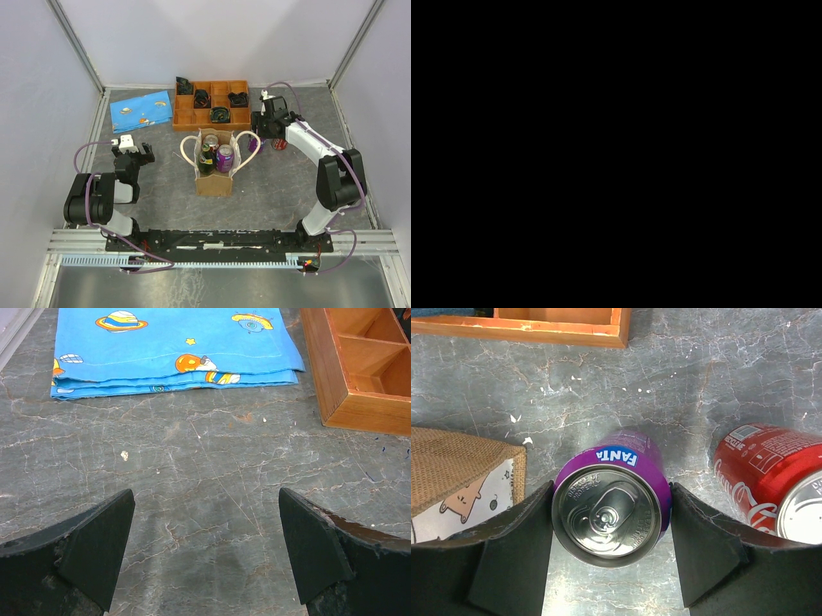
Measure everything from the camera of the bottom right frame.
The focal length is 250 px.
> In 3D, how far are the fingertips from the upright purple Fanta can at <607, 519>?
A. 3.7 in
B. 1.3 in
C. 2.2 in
B.
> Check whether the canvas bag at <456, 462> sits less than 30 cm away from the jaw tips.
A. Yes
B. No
A.
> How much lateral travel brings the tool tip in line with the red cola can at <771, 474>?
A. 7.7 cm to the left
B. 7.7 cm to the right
B.
